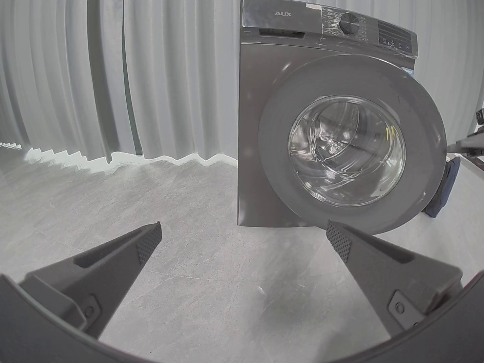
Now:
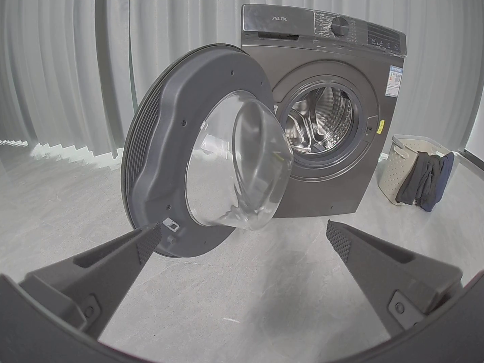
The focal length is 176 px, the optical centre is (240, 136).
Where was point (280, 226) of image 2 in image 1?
[282, 237]
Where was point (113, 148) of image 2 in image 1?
[107, 153]
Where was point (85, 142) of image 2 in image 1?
[77, 147]
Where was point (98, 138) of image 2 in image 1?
[91, 142]
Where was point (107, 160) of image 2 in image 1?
[101, 165]
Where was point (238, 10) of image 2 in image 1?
[237, 7]
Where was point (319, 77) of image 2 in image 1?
[326, 79]
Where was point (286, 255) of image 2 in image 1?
[288, 268]
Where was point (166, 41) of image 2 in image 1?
[161, 40]
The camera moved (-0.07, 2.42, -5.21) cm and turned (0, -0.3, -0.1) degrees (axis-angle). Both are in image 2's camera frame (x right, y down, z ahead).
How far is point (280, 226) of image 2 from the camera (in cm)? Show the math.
Match in image 1: (282, 237)
Lens distortion: too large to triangulate
Depth: about 73.3 cm
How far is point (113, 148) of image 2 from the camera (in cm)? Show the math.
Match in image 1: (107, 153)
Lens distortion: too large to triangulate
Depth: about 105.9 cm
